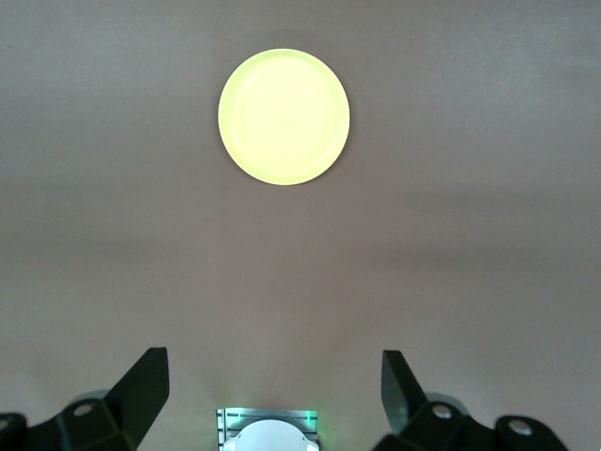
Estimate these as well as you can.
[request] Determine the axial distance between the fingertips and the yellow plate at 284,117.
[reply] Around 38.1 cm forward.
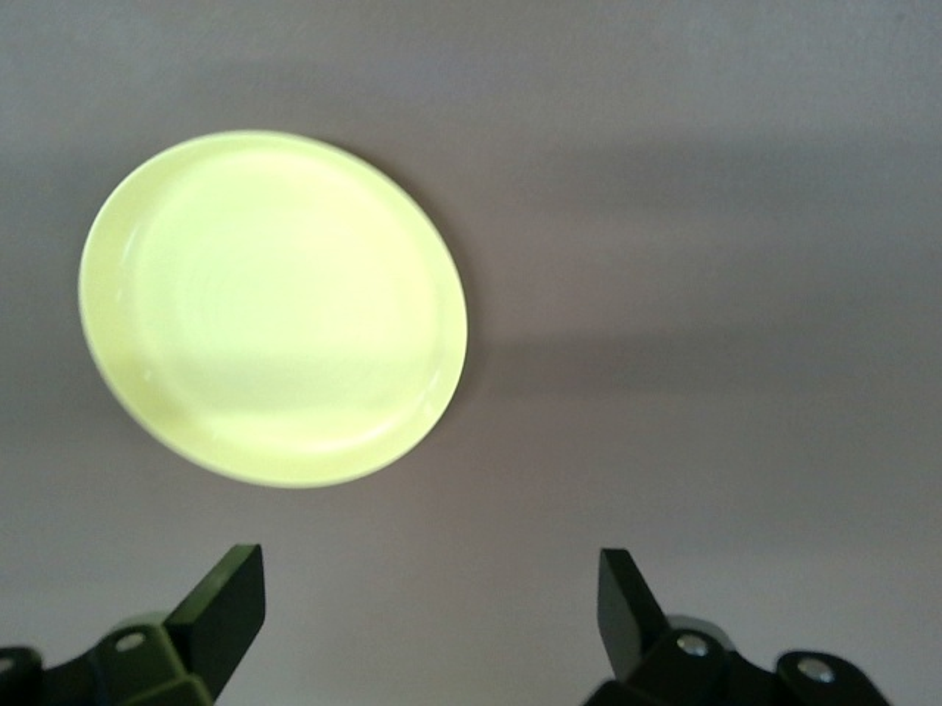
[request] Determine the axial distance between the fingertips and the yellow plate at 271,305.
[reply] Around 13.3 cm forward.
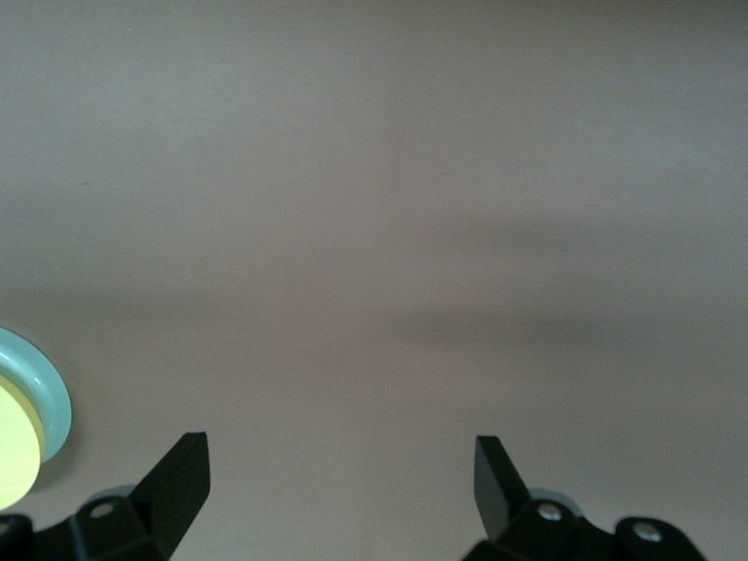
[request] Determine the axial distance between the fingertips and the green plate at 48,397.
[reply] Around 29.1 cm forward.
